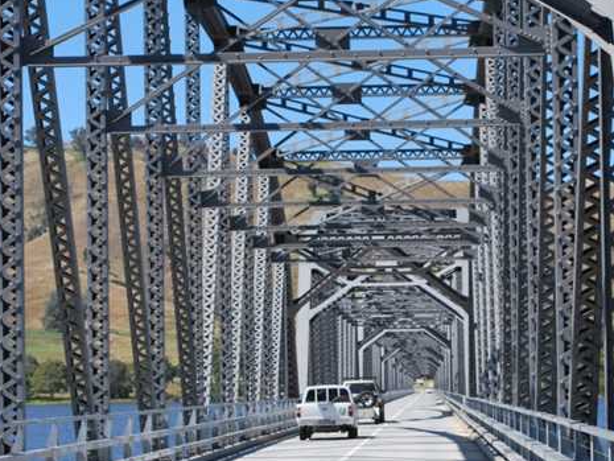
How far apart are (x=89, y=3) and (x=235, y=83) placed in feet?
73.9

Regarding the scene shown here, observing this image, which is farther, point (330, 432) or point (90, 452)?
point (330, 432)

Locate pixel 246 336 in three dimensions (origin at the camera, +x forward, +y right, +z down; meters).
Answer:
(53.86, -1.87, 3.25)

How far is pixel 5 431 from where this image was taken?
2200 centimetres

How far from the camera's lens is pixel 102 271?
28659mm

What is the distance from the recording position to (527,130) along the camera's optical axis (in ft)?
98.5

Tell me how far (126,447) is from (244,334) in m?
24.1

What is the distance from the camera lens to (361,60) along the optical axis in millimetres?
29818

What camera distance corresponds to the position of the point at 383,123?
35.7 metres

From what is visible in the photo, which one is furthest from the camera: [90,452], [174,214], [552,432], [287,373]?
[287,373]

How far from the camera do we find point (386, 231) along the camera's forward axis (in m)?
66.6

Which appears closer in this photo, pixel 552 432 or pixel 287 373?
pixel 552 432

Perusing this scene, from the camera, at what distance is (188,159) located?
4053 cm

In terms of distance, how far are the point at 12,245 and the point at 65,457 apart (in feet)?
13.3

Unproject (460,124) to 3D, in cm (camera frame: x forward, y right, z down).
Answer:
(3683, 320, -221)

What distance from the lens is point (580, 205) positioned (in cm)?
1869

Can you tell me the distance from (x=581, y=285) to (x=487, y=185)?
87.9 feet

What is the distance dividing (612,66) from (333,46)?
1940 centimetres

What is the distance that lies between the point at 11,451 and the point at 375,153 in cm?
2597

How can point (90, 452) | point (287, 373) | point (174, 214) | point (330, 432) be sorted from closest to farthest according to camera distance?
point (90, 452)
point (174, 214)
point (330, 432)
point (287, 373)

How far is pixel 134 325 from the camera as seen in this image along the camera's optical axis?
106 feet

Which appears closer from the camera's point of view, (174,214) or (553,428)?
(553,428)

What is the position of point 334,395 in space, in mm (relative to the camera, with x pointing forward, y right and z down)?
(52434, 830, 4937)
